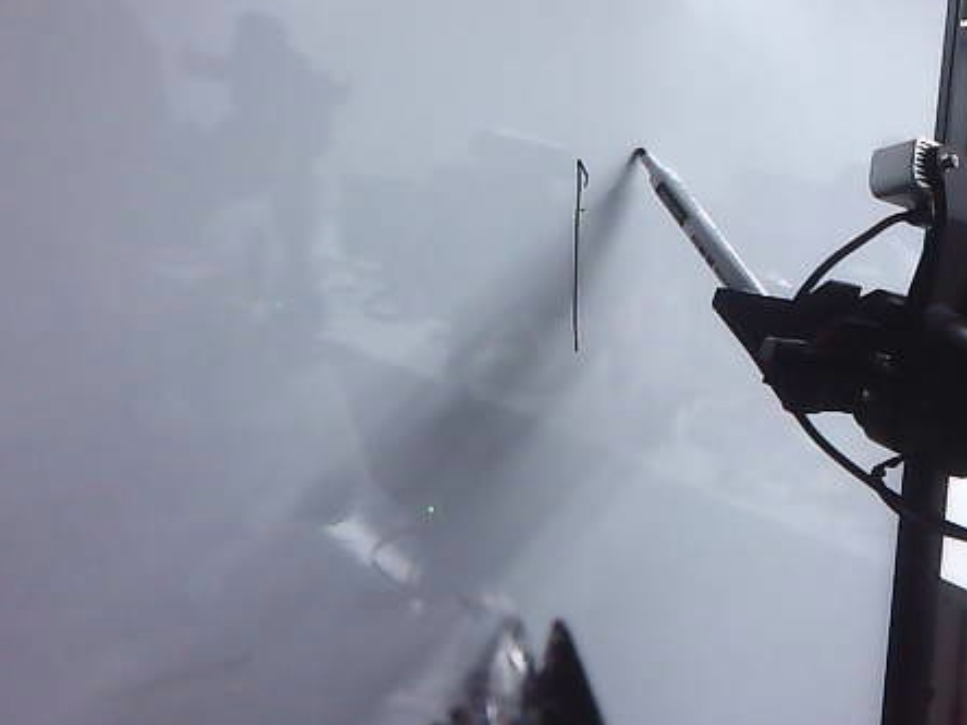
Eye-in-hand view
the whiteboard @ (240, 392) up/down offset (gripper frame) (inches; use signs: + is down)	6.5
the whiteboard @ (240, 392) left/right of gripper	left
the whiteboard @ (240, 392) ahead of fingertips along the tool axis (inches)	10.4
